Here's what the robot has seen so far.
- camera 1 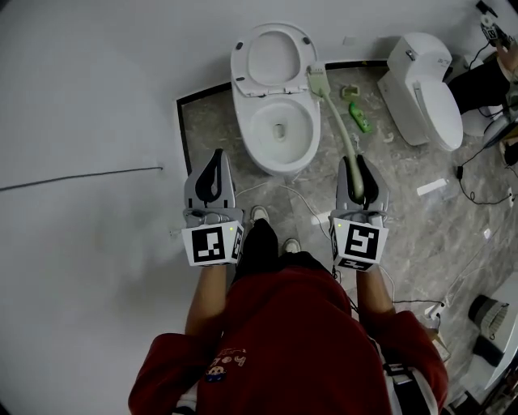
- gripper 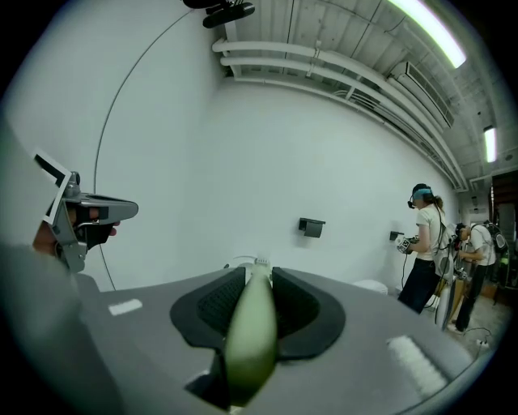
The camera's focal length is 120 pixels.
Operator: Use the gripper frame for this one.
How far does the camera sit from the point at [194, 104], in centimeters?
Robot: 76
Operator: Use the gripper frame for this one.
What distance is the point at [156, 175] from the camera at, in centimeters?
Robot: 62
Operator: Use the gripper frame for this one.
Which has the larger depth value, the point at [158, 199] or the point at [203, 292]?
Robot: point at [158, 199]
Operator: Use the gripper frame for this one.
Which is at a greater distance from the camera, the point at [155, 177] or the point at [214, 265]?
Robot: point at [214, 265]
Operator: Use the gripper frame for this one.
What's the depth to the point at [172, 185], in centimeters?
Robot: 78
